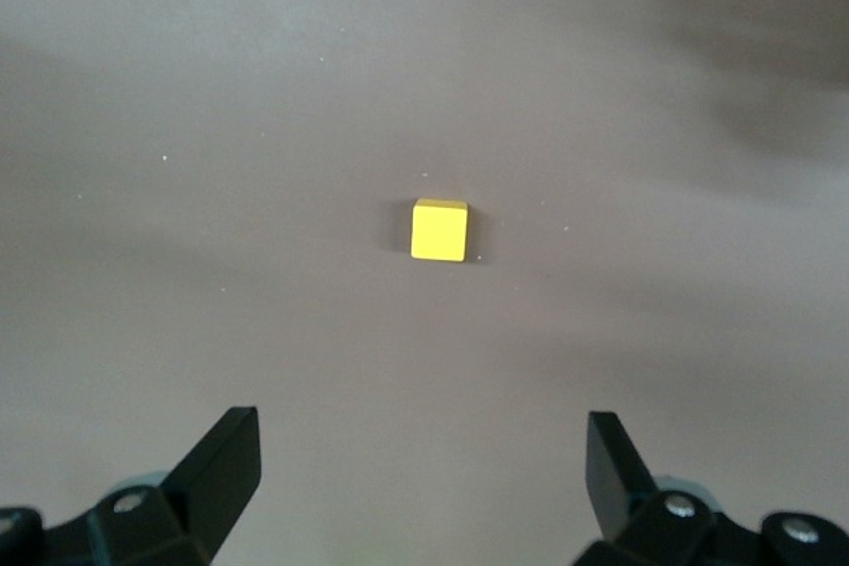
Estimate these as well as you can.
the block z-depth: 520 millimeters.
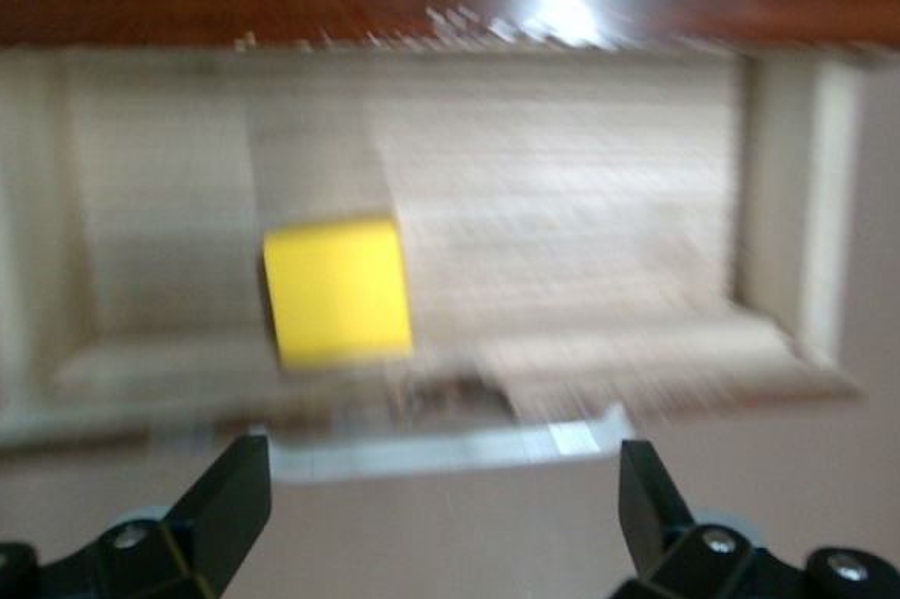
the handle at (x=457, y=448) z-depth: 239 millimeters.
